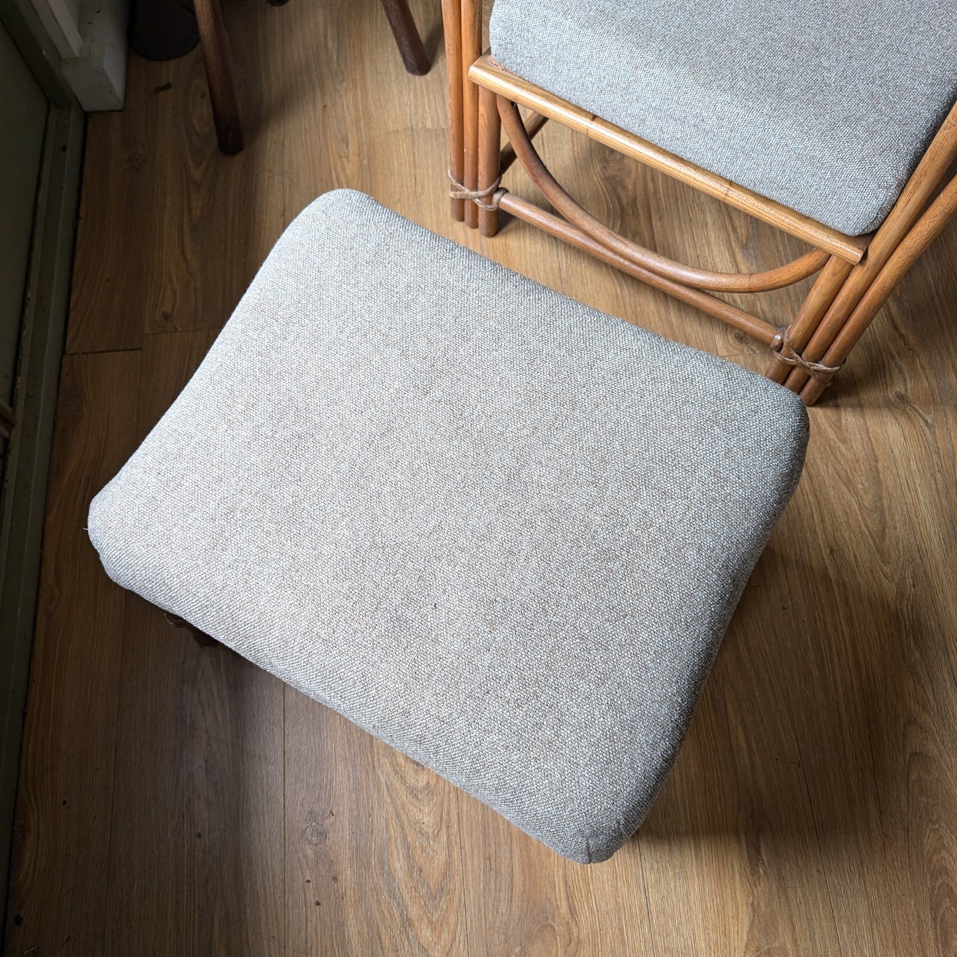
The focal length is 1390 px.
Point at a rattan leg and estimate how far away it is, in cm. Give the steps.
Pixel: (489, 162)
Opposite edges: (487, 234), (489, 91)
Size in the image = sqrt((489 - 487)^2 + (234 - 91)^2) = 143 px
True size: about 17.2 cm
Distance from the camera = focal length * true size / size in the image = 1390 * 17.2 / 143 = 167.2 cm
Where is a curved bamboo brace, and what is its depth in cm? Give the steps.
Pixel: (632, 249)
Opposite edges: (503, 126), (793, 283)
Size in the image = sqrt((793 - 503)^2 + (283 - 126)^2) = 330 px
True size: about 38.9 cm
Distance from the camera = focal length * true size / size in the image = 1390 * 38.9 / 330 = 163.9 cm
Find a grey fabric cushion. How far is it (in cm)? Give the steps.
Pixel: (463, 513)
Opposite edges: (193, 381), (716, 645)
Size in the image = sqrt((716 - 193)^2 + (645 - 381)^2) = 586 px
True size: about 54.5 cm
Distance from the camera = focal length * true size / size in the image = 1390 * 54.5 / 586 = 129.3 cm
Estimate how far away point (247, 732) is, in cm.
159.4
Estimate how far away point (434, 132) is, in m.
1.89
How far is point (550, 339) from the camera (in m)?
1.36
